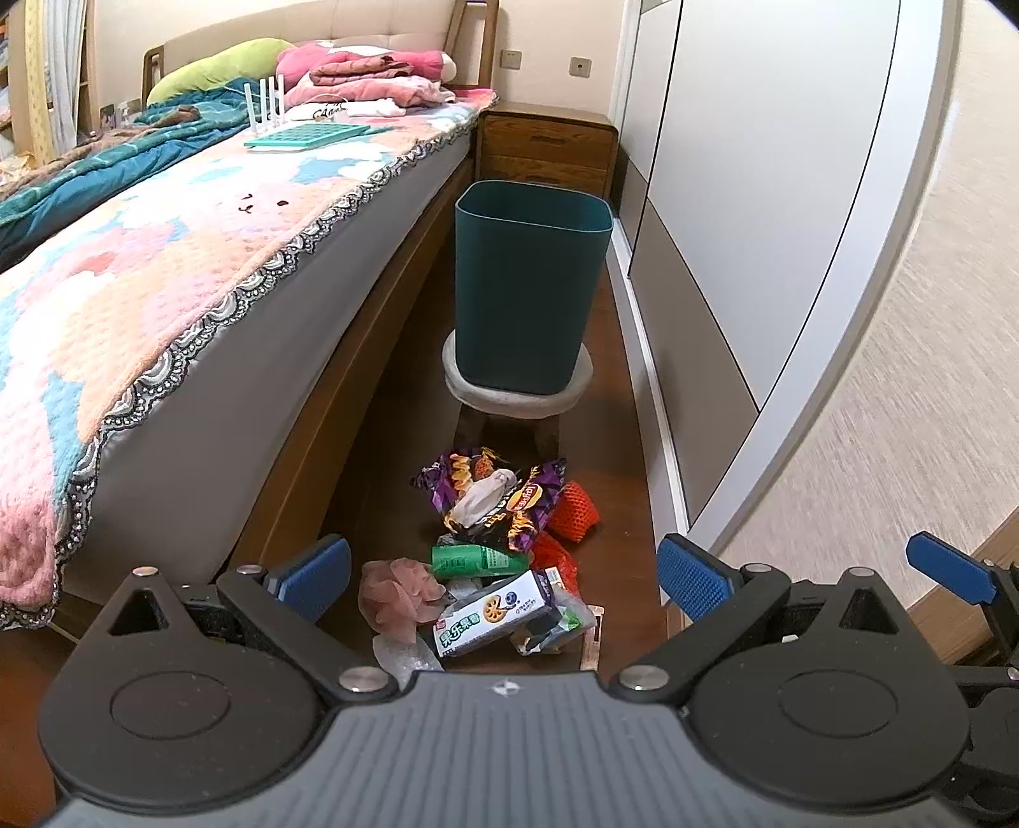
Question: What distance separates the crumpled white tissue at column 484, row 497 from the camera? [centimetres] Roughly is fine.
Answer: It's 70 cm away.

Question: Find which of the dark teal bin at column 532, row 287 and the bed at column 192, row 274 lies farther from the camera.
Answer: Farther: the dark teal bin

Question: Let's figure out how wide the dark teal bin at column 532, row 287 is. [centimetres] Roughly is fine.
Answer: I'd estimate 21 cm.

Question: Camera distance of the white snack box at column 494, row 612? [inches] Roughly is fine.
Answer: 22 in.

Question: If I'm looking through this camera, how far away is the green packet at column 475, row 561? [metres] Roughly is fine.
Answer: The depth is 0.62 m.

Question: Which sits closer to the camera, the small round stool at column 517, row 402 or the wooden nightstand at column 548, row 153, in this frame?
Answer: The small round stool.

